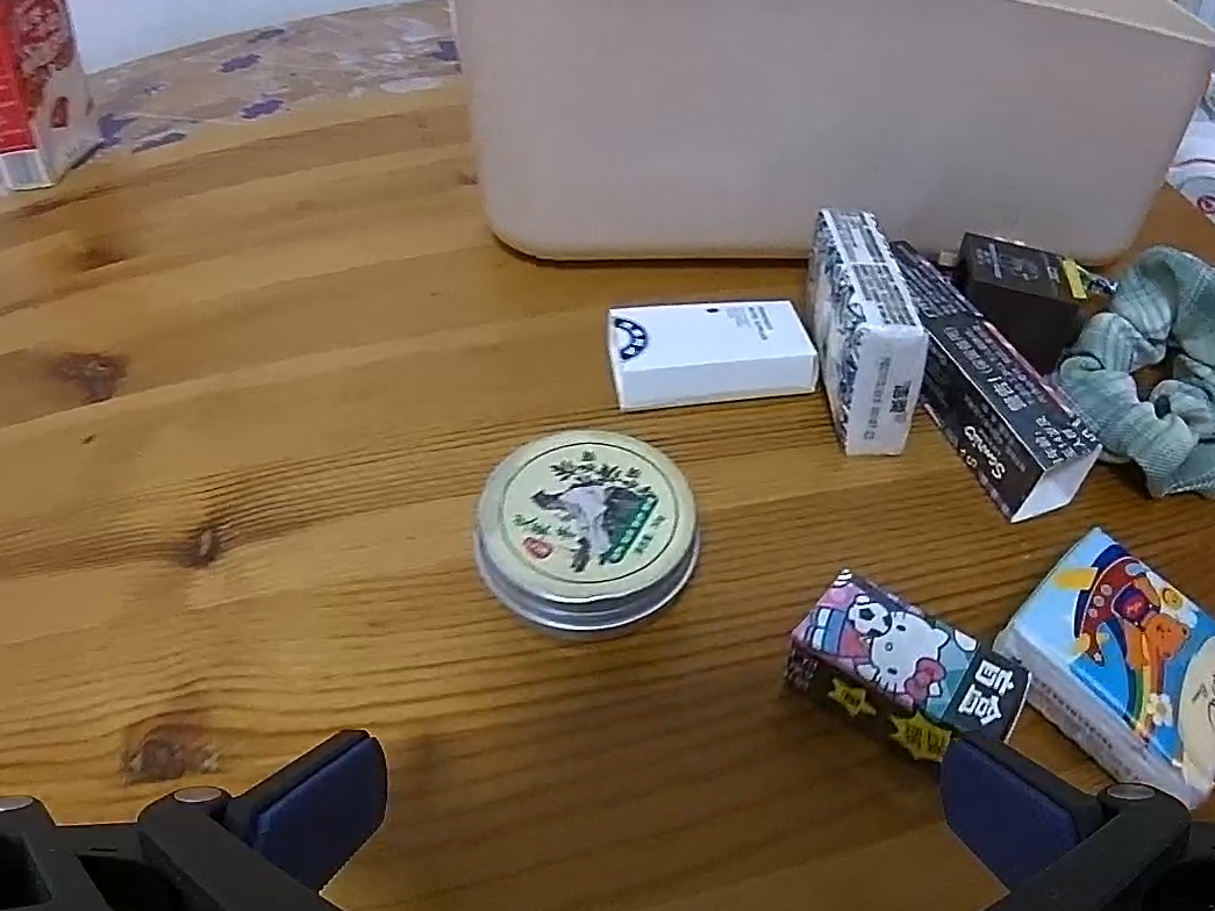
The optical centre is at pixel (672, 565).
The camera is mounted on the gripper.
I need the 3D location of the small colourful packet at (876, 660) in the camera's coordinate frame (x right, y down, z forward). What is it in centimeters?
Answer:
[4.5, 2.8, 17.9]
